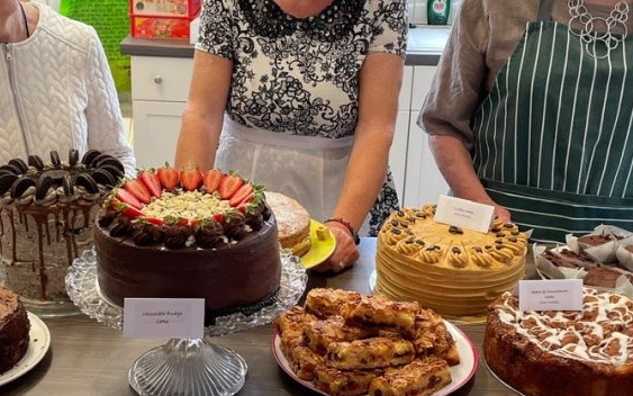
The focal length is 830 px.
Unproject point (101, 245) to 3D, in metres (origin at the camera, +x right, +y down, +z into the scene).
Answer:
(-0.32, 0.07, 1.22)

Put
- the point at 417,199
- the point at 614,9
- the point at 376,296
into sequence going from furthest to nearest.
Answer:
1. the point at 417,199
2. the point at 614,9
3. the point at 376,296

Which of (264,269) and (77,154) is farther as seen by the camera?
(77,154)

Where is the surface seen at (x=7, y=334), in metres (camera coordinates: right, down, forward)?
(-0.49, 0.22, 1.29)

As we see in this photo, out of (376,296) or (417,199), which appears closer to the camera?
(376,296)

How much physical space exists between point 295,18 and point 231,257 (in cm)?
107

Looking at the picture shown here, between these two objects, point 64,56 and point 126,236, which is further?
point 64,56

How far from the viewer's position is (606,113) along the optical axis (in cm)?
201

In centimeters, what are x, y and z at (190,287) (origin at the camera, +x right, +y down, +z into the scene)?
(-18, 13, 118)

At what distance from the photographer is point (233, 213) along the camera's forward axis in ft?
4.02

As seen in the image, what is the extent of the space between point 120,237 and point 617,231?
40.8 inches

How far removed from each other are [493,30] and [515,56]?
0.08m

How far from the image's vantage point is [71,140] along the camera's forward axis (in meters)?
2.13

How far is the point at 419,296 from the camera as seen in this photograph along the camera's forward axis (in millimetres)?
1550

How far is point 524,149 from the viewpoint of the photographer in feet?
6.79

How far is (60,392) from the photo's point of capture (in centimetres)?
129

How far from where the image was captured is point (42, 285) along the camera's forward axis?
1520 mm

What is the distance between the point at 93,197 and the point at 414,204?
93.5 inches

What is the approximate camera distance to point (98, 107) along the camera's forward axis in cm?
221

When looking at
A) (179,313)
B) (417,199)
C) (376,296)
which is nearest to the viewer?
(179,313)

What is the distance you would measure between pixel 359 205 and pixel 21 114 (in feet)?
2.94

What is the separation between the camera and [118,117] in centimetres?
226

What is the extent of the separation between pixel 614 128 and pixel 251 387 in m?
1.17
